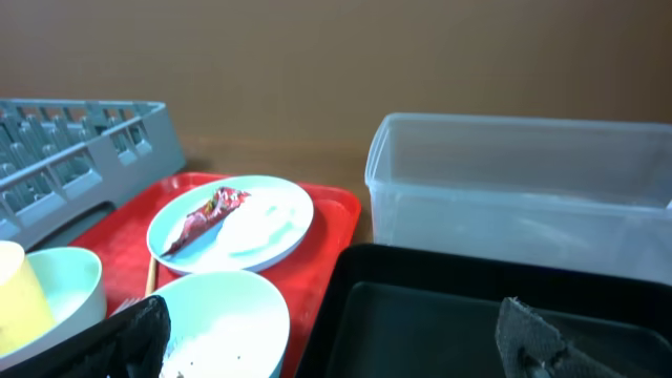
- how far r the fingers from the pale plate at (248,243)
Report lengths in millimeters. A rough figure will do.
- about 291 millimetres
- Along the gripper's forward direction, how far do the fingertips have left to the yellow cup in millimeters? A rough figure will do.
- about 105 millimetres
- Could you work out how far sideways the hand needs to shift to line up with the yellow cup in millimeters? A rough figure will do.
- left: 216 millimetres
- How far above or below the gripper's pointing line does the yellow cup sit in the in-hand camera in millimeters? A rough figure will do.
- down: 111 millimetres
